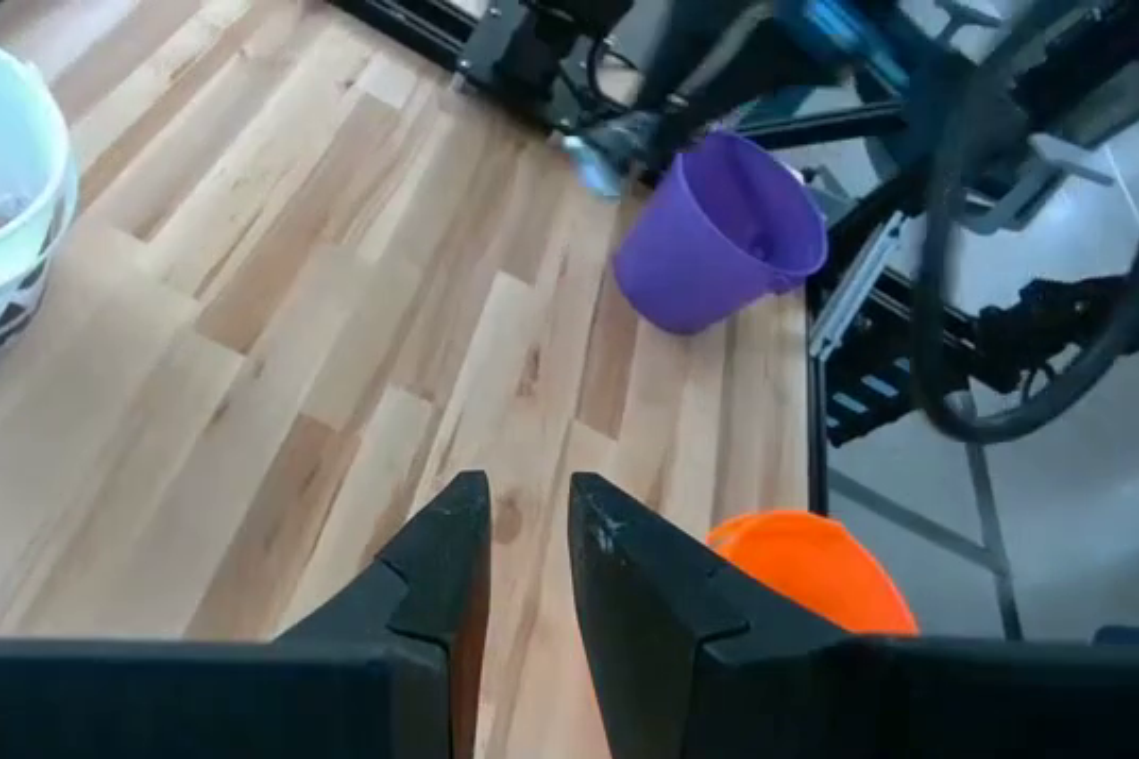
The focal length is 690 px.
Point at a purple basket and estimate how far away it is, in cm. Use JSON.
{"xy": [725, 243], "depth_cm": 50.8}
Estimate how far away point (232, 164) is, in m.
0.50
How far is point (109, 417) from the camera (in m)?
0.38
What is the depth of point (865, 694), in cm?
4.0
